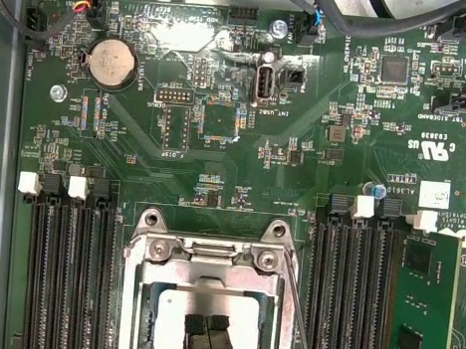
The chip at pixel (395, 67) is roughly 1.1 centimeters across.
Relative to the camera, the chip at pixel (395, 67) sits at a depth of 17.0 centimeters.
